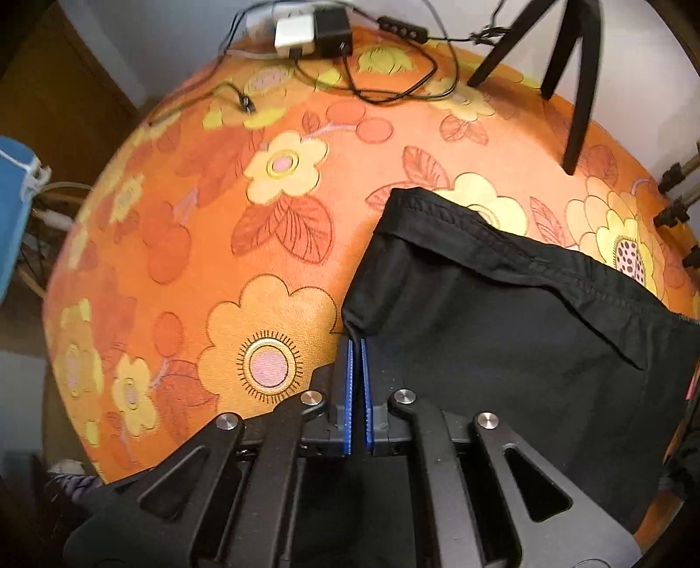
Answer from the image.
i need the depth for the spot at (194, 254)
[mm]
Maybe 174 millimeters.

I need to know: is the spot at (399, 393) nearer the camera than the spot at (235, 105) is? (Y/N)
Y

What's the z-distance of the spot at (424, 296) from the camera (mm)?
137 millimeters, roughly.

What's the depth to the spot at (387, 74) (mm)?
Depth: 201 millimeters.

